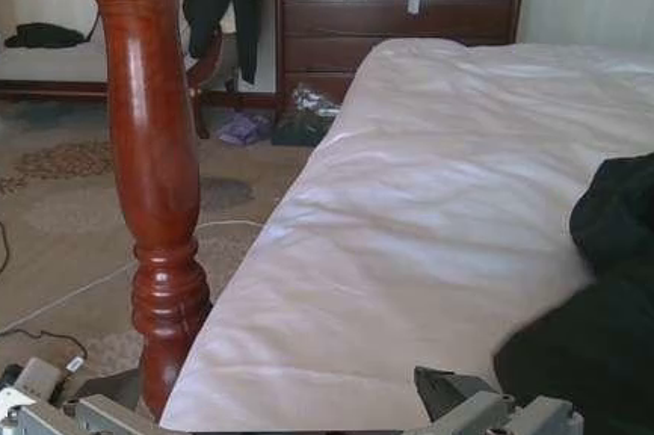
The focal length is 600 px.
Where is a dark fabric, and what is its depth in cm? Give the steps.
Position in the image: (40, 35)
Opposite edges: (12, 35), (83, 35)
Size in the image = 83 - 12 = 71 px
True size ≈ 43.9 cm
Distance = focal length × true size / size in the image = 600 × 43.9 / 71 = 371.0 cm
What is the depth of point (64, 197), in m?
2.380
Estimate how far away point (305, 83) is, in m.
3.142
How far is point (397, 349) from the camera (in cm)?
36.2
